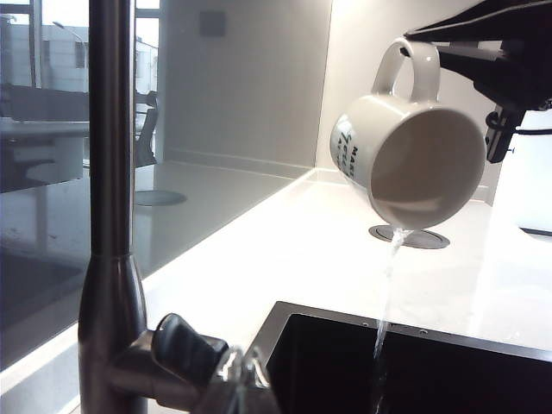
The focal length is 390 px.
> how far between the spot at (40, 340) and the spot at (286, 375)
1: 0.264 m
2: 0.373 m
1
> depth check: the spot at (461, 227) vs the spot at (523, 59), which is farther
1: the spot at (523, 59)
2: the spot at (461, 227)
2
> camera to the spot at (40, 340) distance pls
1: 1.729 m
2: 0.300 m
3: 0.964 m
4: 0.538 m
2
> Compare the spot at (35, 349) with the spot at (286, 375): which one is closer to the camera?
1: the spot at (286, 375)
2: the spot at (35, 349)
2
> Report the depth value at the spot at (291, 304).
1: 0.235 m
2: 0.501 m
2
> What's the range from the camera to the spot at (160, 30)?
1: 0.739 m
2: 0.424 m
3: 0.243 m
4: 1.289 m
2
